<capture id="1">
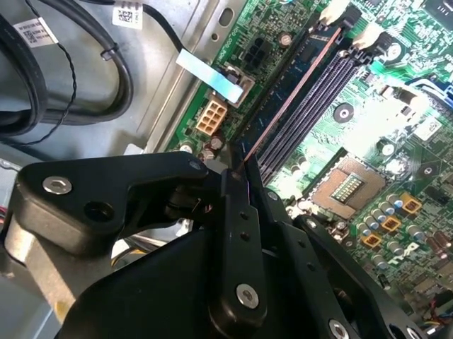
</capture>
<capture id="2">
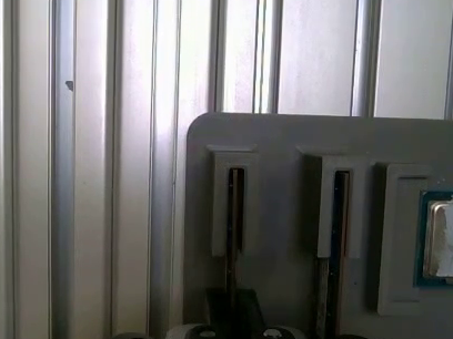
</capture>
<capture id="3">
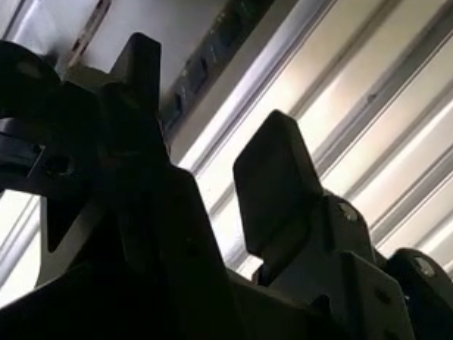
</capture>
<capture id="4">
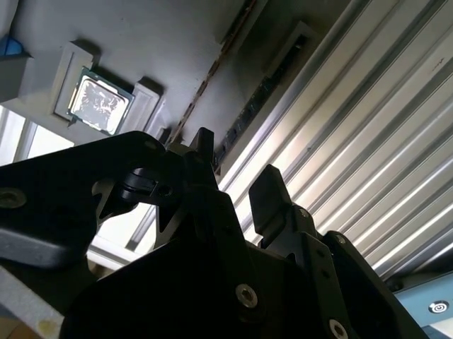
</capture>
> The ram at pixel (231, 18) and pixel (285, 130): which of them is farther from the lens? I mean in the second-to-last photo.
the ram at pixel (231, 18)
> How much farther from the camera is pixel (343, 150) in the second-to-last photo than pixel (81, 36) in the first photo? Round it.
6 cm
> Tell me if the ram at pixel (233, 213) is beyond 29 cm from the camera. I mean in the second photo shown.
no
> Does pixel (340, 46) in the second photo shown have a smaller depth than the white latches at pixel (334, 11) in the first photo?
no
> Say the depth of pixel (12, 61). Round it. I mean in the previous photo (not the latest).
10 cm
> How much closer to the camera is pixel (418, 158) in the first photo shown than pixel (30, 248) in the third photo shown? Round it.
6 cm
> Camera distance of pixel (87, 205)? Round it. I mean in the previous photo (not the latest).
10 cm
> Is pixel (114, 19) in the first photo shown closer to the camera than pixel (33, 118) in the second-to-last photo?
no
